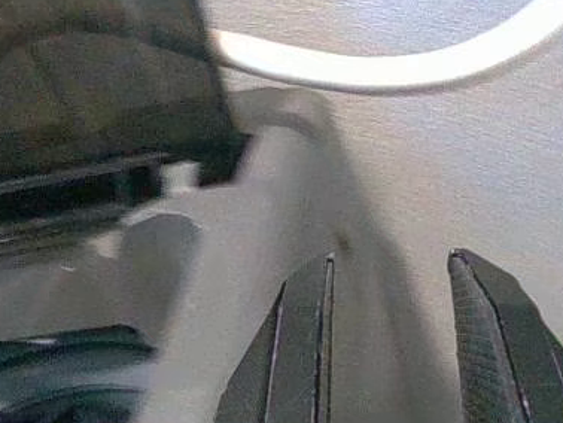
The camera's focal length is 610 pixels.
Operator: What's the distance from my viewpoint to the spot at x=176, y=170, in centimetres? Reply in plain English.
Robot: The spot at x=176, y=170 sits 32.5 centimeters from the camera.
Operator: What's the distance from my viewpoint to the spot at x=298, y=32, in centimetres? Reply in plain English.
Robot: The spot at x=298, y=32 sits 45.6 centimeters from the camera.
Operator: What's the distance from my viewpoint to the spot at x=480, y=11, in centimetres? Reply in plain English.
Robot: The spot at x=480, y=11 sits 42.5 centimeters from the camera.
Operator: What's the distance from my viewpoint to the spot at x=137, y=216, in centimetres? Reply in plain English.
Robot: The spot at x=137, y=216 sits 30.4 centimeters from the camera.
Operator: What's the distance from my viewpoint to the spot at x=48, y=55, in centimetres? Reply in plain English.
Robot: The spot at x=48, y=55 sits 33.0 centimeters from the camera.
